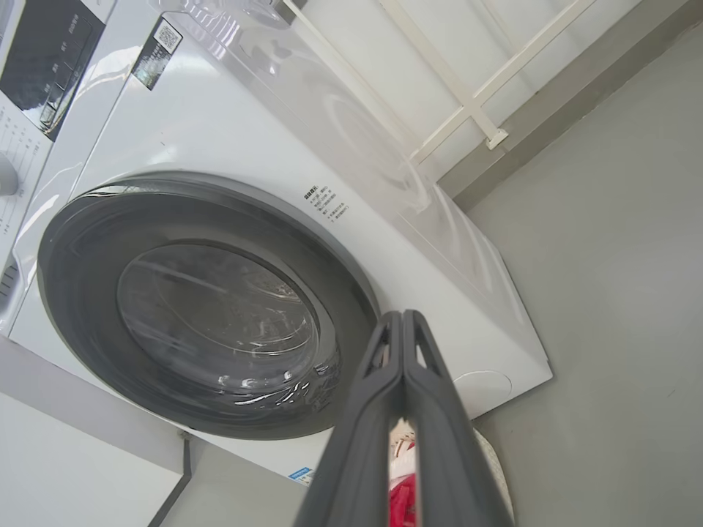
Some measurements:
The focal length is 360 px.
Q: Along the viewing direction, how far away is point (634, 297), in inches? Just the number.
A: 22.3
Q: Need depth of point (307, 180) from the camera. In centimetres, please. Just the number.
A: 42.0
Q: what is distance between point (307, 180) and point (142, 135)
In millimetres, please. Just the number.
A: 180
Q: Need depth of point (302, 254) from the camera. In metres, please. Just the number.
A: 0.413
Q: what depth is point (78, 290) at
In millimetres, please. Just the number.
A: 474
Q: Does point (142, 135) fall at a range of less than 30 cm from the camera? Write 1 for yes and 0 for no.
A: 0
